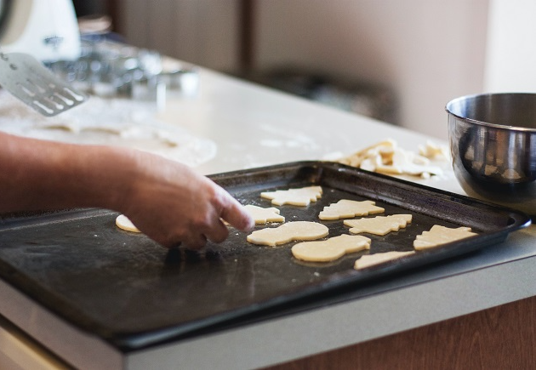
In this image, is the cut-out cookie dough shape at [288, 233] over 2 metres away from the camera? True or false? False
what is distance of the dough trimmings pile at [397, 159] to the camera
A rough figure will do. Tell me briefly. I'd estimate 1.6 metres.
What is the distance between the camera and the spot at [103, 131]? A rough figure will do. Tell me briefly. Approximately 1.8 metres.
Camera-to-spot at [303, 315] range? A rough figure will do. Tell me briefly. 1.1 metres, roughly.
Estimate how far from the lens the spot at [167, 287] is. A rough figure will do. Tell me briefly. The camera is 1.1 metres from the spot at [167, 287].
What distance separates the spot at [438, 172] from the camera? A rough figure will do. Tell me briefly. Approximately 1.6 metres.
